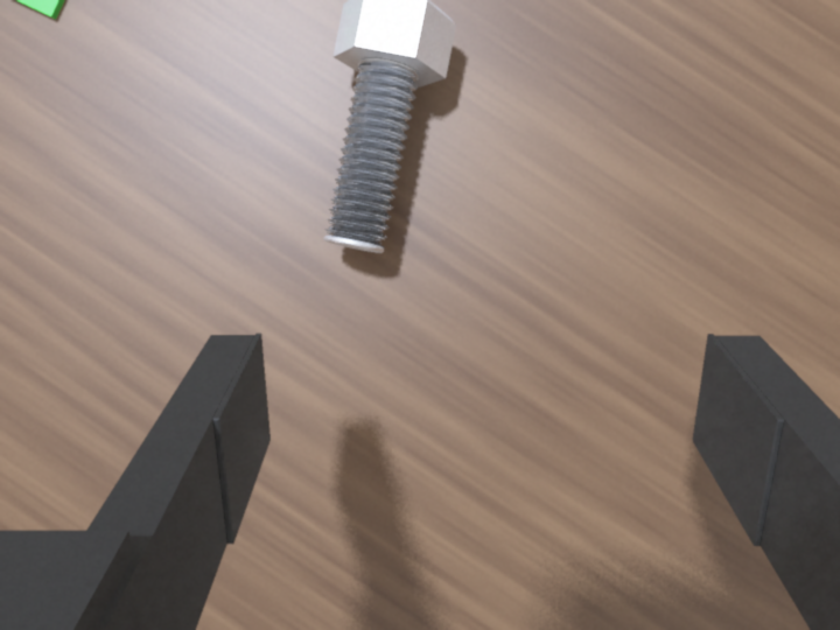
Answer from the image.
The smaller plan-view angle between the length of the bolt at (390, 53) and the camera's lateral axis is 79°.
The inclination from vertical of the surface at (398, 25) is 90°.
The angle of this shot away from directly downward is 2°.
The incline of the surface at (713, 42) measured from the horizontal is 0°.
